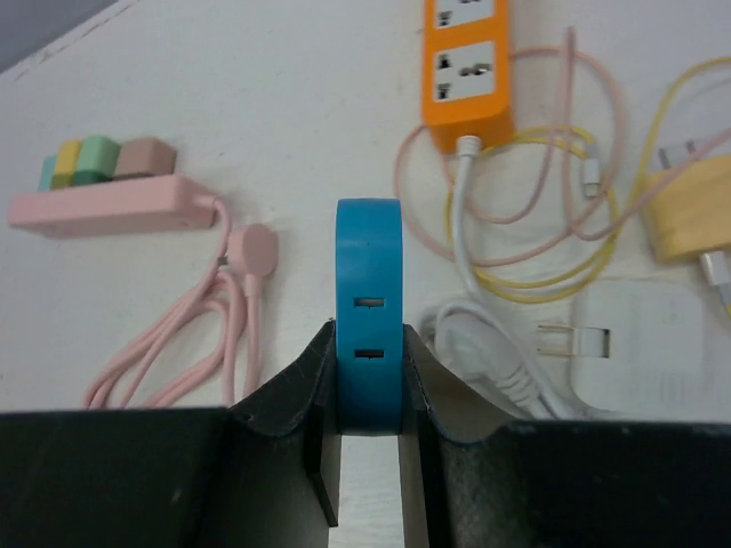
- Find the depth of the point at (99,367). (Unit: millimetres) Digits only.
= 374
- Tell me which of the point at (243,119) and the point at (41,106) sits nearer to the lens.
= point at (243,119)
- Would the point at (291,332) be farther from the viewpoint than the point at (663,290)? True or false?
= True.
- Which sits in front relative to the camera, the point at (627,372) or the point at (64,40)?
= point at (627,372)
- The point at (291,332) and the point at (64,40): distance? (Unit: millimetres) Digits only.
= 433
